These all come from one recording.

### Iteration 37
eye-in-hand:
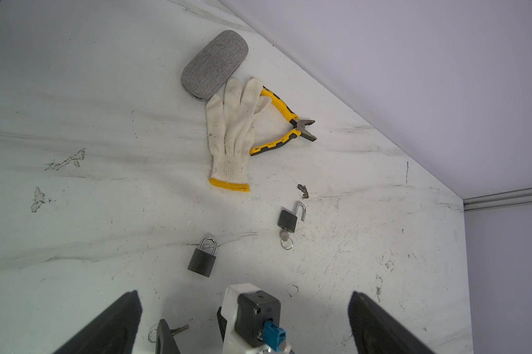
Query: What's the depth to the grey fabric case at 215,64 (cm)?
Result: 35.9 centimetres
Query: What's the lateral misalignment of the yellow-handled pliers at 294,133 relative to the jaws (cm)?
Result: 9.9 centimetres right

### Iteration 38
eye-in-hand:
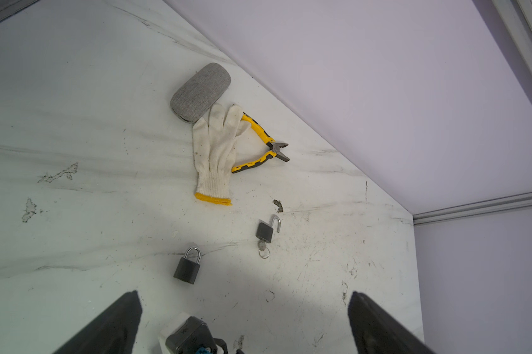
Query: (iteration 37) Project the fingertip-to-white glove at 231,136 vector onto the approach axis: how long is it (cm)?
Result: 29.6 centimetres
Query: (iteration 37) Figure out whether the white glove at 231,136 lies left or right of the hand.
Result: Left
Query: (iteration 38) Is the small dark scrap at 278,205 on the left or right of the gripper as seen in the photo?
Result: Right
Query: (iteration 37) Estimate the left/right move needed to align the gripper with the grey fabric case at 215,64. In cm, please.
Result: 4.9 centimetres left
